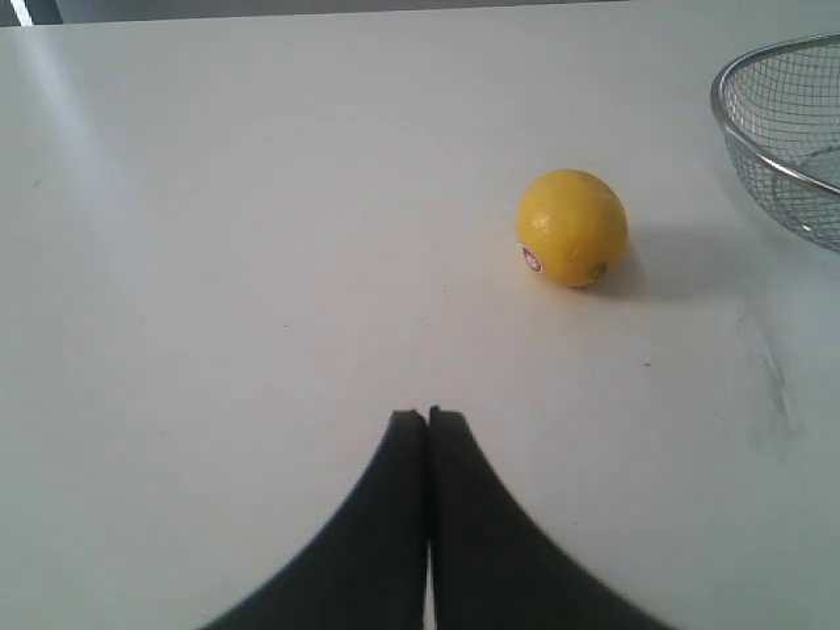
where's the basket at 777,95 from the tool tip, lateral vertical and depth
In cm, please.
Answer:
The move is 23.3cm to the right, 3.9cm up and 34.3cm forward.
